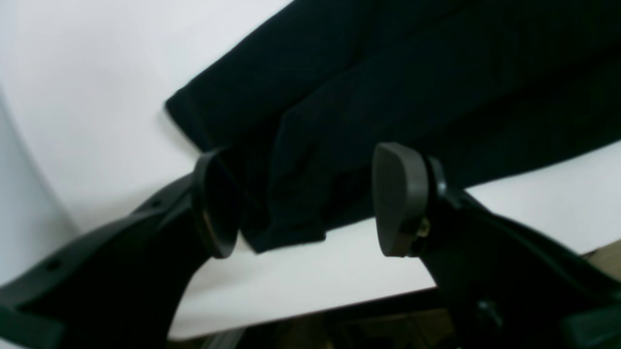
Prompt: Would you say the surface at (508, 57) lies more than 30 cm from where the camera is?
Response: no

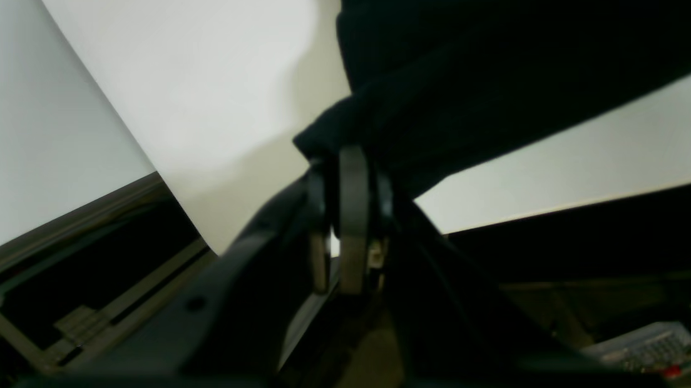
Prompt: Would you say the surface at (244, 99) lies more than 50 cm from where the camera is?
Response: no

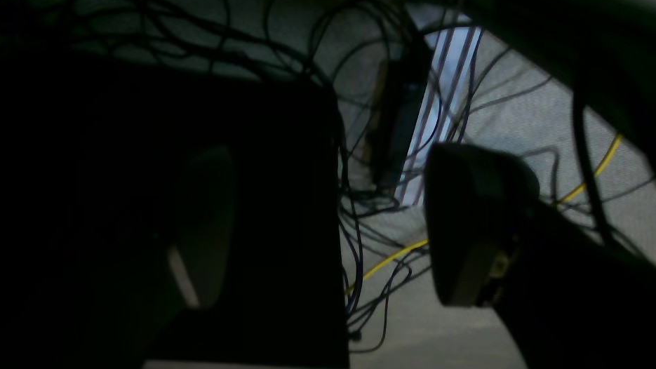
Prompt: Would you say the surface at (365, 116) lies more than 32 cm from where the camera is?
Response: yes

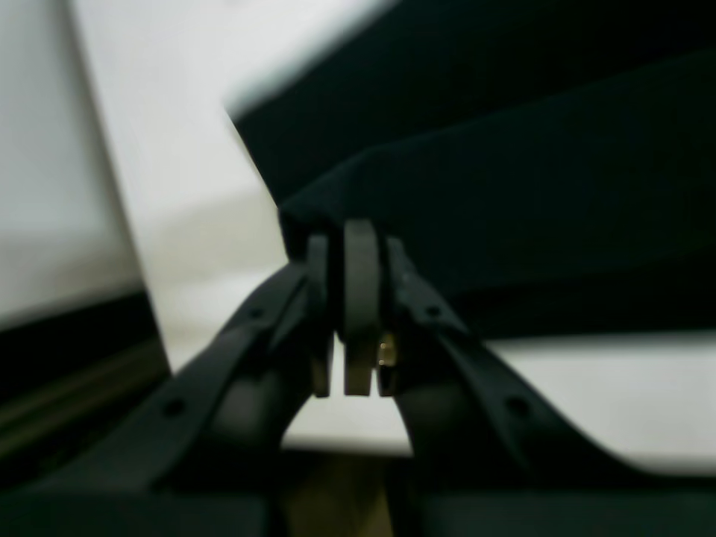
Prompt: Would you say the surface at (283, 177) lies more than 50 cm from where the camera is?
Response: no

